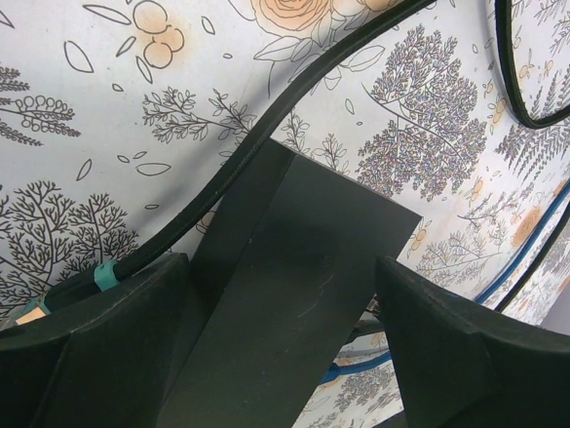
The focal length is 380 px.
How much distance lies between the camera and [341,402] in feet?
1.03

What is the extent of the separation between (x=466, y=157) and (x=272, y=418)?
19.6 cm

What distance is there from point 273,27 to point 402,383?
0.400ft

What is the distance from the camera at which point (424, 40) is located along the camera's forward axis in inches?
6.84

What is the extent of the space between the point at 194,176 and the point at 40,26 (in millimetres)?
62

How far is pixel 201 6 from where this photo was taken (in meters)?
0.11

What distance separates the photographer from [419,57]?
177mm

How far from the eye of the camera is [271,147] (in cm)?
13.7

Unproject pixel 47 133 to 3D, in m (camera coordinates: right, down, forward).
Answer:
(-0.066, -0.022, 0.104)

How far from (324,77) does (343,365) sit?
0.21 meters

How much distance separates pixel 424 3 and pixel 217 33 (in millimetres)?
94

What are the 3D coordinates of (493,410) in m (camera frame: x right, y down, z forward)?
(0.037, 0.035, 0.066)

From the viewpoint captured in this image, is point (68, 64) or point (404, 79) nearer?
point (68, 64)

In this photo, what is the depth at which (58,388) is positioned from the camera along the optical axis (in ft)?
0.21

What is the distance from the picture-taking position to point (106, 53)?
104mm

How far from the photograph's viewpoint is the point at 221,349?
149 mm

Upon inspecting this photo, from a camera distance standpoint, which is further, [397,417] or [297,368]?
[397,417]

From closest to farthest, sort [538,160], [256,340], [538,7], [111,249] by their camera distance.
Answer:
[111,249]
[256,340]
[538,7]
[538,160]

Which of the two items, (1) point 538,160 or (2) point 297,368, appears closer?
(2) point 297,368

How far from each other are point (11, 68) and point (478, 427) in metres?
0.13

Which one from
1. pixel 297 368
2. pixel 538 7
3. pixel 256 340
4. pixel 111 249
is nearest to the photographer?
pixel 111 249

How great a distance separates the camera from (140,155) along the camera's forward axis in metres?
0.12

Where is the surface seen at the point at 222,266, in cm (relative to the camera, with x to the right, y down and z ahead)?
(-2.3, 1.9, 13.9)
